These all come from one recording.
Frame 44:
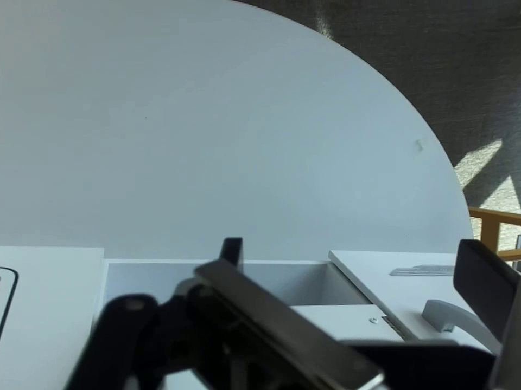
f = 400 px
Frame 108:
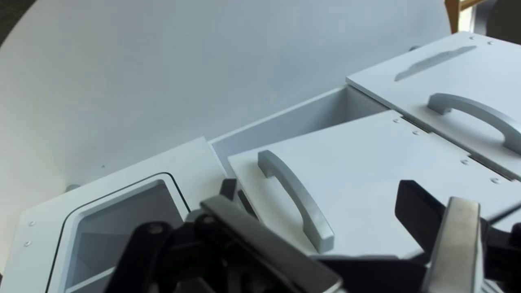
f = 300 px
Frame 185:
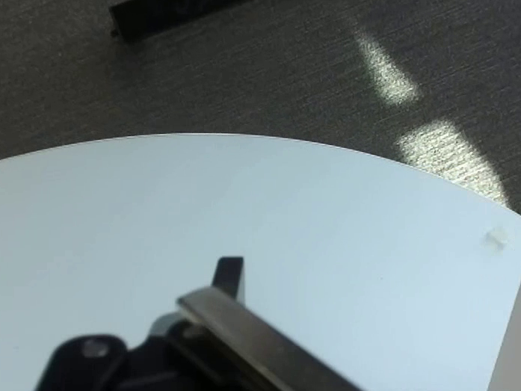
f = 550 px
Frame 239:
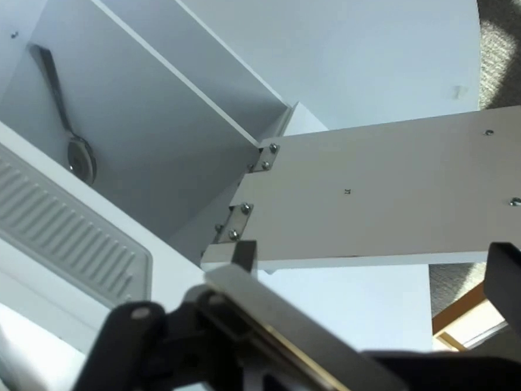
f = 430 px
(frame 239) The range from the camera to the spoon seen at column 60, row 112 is 47.4 centimeters.
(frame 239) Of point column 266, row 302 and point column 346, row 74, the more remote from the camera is point column 346, row 74.
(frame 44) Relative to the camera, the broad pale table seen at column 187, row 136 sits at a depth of 45.0 centimeters.
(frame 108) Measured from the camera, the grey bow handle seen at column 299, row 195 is 25.3 centimeters away.
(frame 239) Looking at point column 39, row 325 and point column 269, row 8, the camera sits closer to point column 39, row 325.
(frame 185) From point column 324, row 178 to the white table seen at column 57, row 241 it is 19.3 centimeters.
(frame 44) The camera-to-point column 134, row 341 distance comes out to 8.8 centimeters.
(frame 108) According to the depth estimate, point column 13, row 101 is 37.3 centimeters from the camera.
